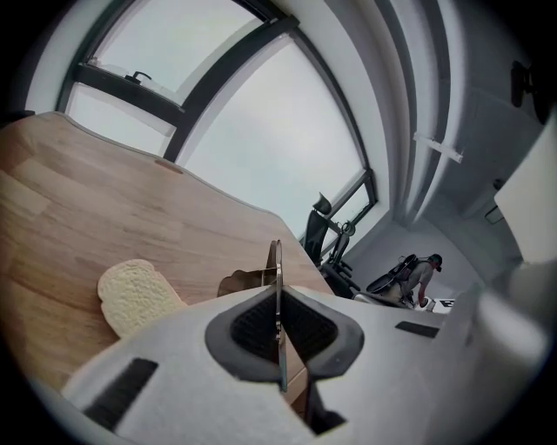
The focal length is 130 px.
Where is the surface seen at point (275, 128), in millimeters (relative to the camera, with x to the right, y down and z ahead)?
(-20, -651, 803)

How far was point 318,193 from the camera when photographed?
140.0 centimetres

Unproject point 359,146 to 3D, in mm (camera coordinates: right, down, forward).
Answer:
(839, -773, 1117)

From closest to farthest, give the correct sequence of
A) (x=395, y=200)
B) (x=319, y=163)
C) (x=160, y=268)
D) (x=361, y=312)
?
(x=361, y=312)
(x=160, y=268)
(x=319, y=163)
(x=395, y=200)

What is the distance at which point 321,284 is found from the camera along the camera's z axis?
0.52 meters

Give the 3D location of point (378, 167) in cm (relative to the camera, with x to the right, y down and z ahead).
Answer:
(113.2, -61.4, 121.9)

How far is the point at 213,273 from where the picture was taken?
24.5 centimetres

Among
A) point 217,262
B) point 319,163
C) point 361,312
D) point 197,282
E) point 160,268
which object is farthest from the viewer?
point 319,163

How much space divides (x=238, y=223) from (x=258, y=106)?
76.7 cm

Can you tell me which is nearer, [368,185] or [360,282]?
[368,185]

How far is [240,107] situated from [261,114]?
14.1 centimetres

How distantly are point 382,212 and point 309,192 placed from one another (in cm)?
159.4

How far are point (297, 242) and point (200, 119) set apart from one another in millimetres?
929

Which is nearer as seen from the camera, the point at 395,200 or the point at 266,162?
the point at 266,162

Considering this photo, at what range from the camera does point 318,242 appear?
1.35 meters

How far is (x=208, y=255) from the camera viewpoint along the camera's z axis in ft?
0.89

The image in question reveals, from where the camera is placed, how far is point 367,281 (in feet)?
7.96

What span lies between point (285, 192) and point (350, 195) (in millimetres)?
878

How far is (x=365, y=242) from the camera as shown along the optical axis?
2407 millimetres

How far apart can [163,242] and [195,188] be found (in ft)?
0.95

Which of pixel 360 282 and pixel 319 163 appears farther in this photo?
pixel 360 282

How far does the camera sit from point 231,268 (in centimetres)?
28.8

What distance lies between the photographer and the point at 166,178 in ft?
1.14
